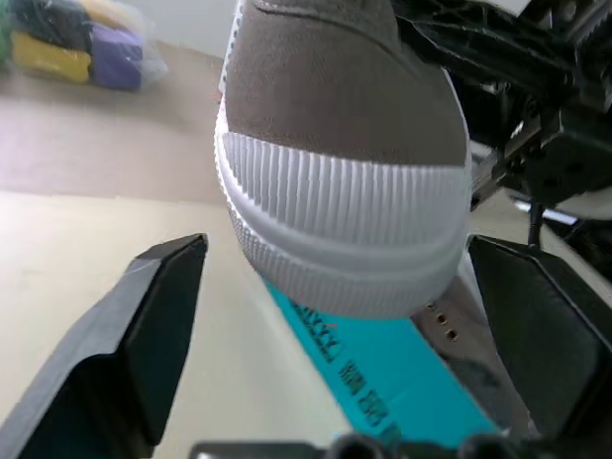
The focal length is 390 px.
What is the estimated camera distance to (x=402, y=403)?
0.190m

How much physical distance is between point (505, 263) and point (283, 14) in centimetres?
7.4

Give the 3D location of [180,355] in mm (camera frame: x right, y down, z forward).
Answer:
(-26, 26, 81)

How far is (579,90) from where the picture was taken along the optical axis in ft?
0.325

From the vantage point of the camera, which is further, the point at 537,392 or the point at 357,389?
the point at 357,389

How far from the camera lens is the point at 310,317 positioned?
233 millimetres

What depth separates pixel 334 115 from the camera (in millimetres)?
87

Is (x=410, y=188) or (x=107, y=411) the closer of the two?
(x=107, y=411)

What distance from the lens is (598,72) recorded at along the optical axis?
10.4cm

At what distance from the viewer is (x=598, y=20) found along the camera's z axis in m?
0.112

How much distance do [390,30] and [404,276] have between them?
57 millimetres

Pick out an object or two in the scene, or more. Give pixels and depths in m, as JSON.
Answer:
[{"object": "ribbed toe cap", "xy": [346, 217], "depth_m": 0.083}]

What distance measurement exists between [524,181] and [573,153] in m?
0.022

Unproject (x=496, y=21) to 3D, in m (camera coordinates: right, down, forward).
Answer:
(0.050, -0.054, 0.100)

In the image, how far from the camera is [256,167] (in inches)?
3.48

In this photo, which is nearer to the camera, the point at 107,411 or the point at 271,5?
the point at 107,411

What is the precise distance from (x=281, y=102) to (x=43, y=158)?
248 millimetres

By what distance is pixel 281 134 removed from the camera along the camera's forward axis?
0.089 meters
